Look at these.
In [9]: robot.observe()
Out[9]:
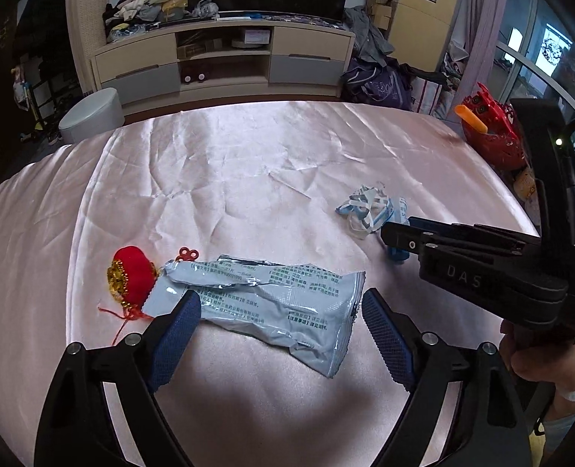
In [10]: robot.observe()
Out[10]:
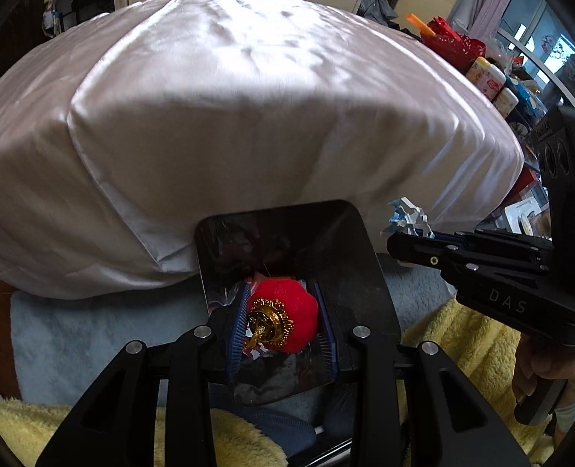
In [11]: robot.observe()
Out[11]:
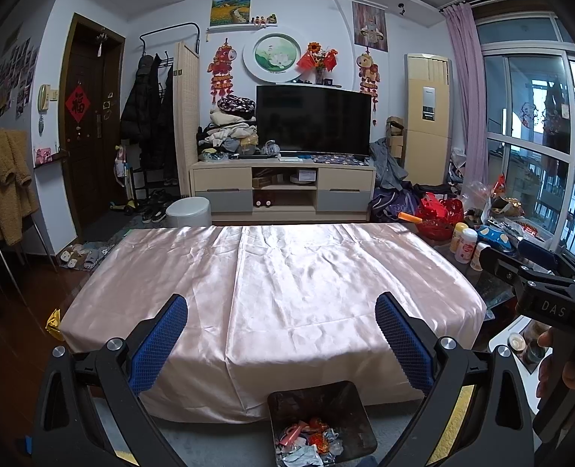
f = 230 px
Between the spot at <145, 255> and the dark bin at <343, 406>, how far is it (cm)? 68.9cm
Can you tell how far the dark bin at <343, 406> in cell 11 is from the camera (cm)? 44.4cm
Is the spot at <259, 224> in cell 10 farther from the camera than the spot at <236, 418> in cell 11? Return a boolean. false
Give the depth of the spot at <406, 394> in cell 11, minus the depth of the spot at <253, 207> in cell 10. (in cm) 20.7cm
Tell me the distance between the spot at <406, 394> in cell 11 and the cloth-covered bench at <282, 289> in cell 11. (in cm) 44.1cm
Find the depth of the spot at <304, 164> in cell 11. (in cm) 176.0cm
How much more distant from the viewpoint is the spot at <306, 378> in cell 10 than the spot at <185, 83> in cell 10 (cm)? 9.2cm
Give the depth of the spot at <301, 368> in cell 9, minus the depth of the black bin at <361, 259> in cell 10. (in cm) -15.4cm
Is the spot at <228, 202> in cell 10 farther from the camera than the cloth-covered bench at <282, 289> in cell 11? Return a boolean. false
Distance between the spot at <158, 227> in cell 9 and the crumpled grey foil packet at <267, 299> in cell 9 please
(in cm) 10.7cm
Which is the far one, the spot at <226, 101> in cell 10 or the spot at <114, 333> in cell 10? the spot at <114, 333> in cell 10
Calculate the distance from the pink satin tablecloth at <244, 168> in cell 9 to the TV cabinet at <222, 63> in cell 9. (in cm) 135.7cm
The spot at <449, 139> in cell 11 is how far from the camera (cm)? 165.3cm
